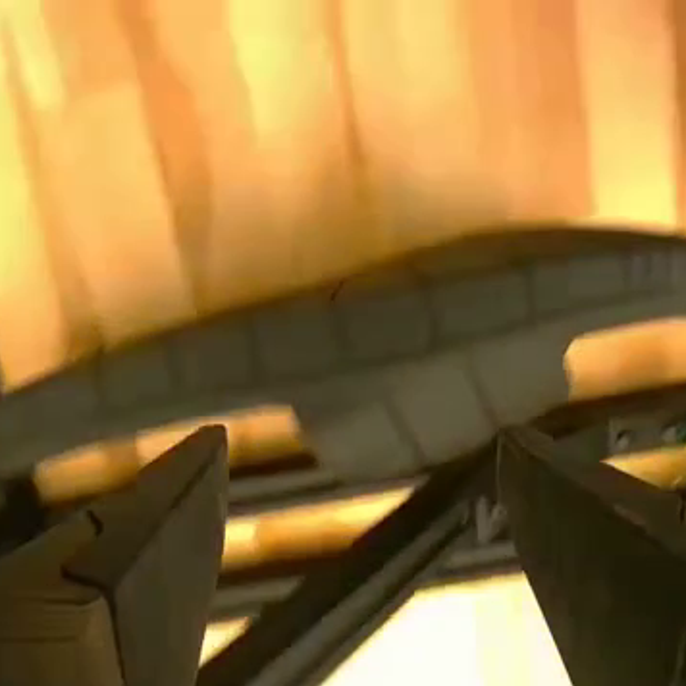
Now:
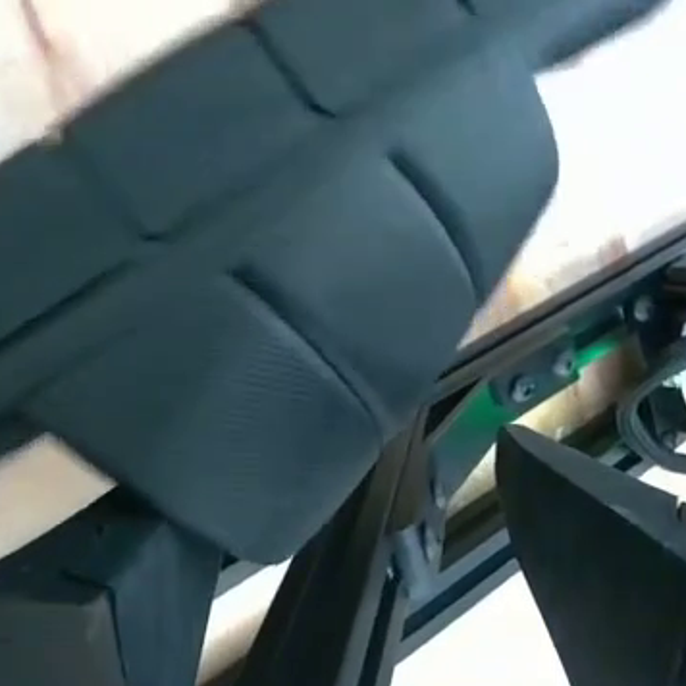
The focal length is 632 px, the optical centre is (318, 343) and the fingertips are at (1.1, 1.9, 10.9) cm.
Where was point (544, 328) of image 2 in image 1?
[667, 400]
